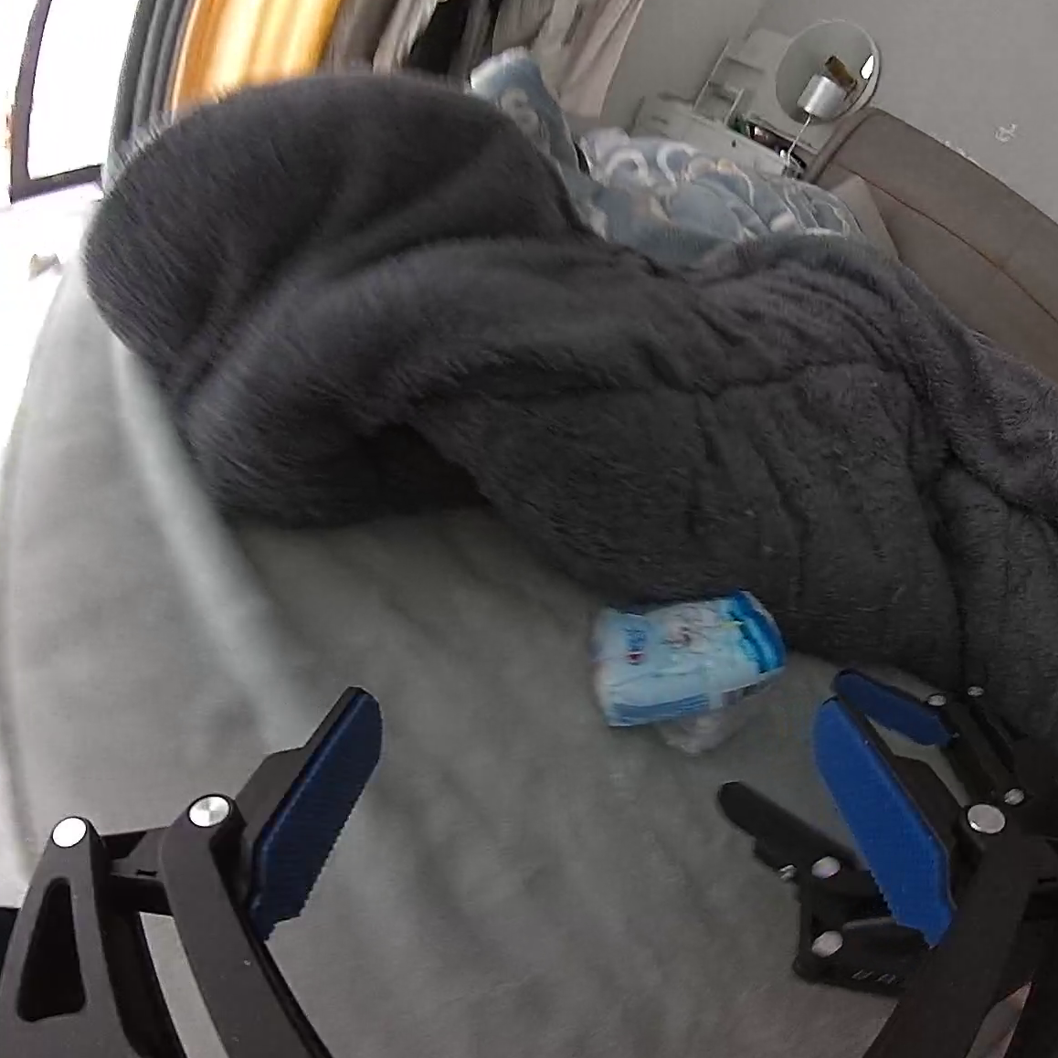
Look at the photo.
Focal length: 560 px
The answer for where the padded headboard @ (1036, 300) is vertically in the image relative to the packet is up.
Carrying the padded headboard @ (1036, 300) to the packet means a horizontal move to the left in the frame.
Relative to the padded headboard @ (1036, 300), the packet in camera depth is closer.
